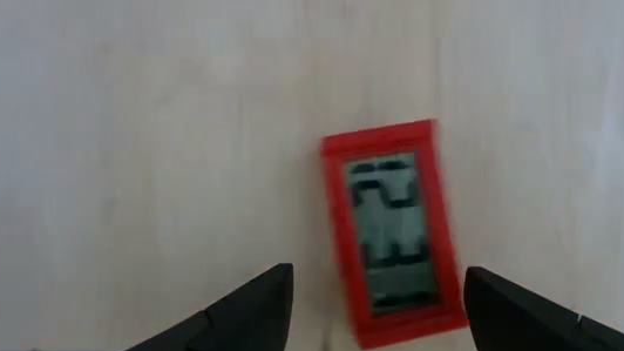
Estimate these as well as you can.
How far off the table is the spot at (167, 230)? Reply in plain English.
Measured up from the table, the spot at (167, 230) is at 0.0 centimetres.
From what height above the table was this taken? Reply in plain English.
The camera is 12.2 centimetres above the table.
